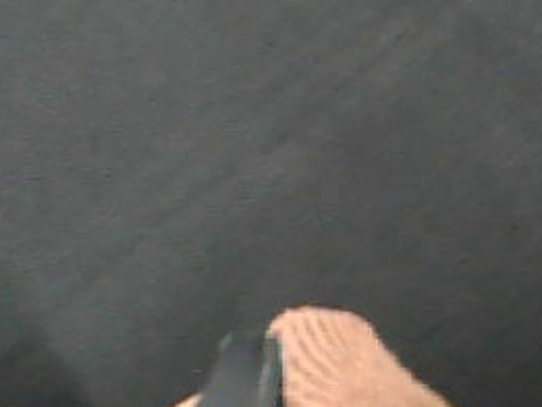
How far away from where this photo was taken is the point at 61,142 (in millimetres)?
695

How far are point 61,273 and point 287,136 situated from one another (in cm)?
17.1

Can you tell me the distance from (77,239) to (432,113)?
24.2 centimetres

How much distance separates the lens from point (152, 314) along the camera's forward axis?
24.39 inches

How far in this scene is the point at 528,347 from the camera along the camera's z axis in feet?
1.705

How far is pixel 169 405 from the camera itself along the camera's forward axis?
0.594 m

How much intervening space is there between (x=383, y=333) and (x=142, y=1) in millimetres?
300

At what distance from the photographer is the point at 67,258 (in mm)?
659

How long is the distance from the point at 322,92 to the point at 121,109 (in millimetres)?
146

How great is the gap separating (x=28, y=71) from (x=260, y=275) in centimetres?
25.3

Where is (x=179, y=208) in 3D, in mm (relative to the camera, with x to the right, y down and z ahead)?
(-57, 3, 635)

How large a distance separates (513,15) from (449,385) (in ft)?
0.691

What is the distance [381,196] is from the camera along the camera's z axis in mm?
581

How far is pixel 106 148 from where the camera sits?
677 millimetres

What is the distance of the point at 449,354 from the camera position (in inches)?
21.14

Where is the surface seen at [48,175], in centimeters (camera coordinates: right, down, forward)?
(-14.9, -1.9, 68.9)

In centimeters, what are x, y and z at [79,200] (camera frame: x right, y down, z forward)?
(-12.5, -0.2, 67.1)

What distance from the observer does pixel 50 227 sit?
0.674 meters
